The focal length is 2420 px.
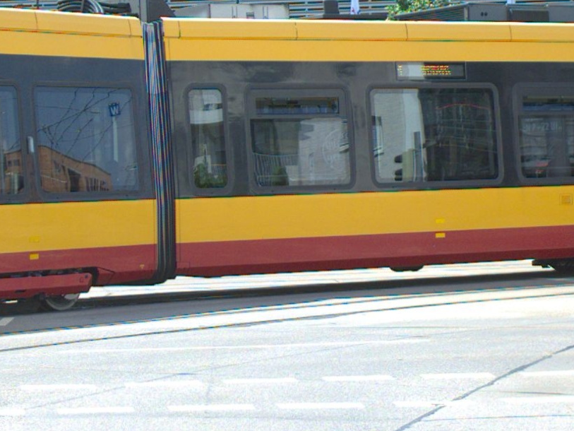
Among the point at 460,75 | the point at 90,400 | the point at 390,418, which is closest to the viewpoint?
the point at 390,418

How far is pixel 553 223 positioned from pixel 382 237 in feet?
9.01

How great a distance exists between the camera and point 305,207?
95.0 feet

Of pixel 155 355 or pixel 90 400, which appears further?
pixel 155 355

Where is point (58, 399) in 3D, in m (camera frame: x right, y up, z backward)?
(-1.51, -1.21, -16.00)

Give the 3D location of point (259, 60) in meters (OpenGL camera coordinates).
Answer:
(-0.33, 1.83, -28.71)

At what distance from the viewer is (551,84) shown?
31424 mm

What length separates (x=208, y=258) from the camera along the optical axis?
2835 centimetres

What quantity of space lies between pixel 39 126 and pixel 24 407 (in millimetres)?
14113

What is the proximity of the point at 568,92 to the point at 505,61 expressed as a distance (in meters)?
1.07

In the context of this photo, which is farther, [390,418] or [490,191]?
[490,191]

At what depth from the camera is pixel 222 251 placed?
2842 centimetres

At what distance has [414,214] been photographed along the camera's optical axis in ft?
97.9

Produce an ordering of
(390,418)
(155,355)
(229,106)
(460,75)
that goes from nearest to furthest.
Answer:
(390,418)
(155,355)
(229,106)
(460,75)

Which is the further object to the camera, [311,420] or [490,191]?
[490,191]

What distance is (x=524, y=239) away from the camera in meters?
30.9

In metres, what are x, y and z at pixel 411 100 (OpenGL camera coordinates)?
(1.69, 1.54, -32.84)

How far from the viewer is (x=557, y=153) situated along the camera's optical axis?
3096 centimetres

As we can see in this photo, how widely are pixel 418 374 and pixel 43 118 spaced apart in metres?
12.8

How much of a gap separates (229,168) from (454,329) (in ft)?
23.5

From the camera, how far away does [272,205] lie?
28.7 m

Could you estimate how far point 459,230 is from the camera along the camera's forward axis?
30.3 meters

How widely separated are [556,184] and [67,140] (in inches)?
303
